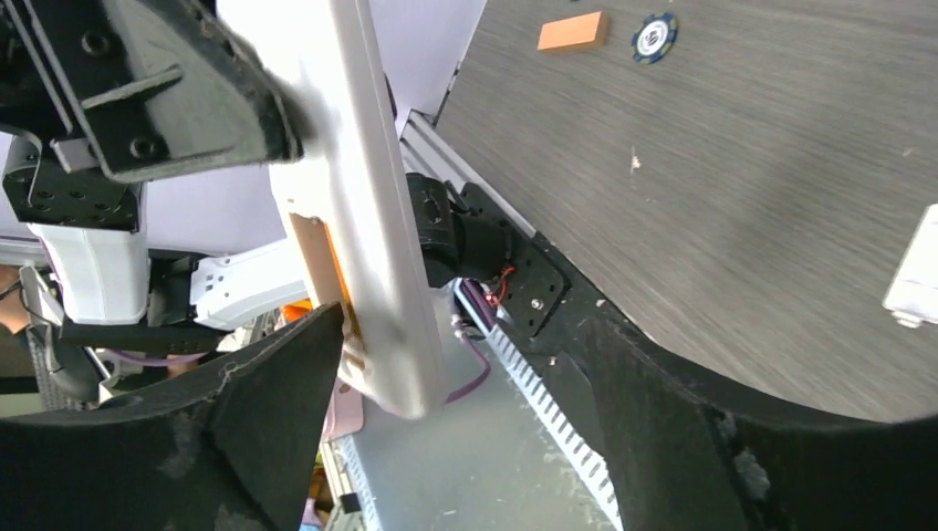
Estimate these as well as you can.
**How far is the white plastic battery cover at (311, 35) displaced sideways from the gripper fingers? [cm]**
3.1 cm left

**Would a 0.9 cm advance of the TCP along its approach vector fall short of the white plastic battery cover at (311, 35)? Yes or no?**
yes

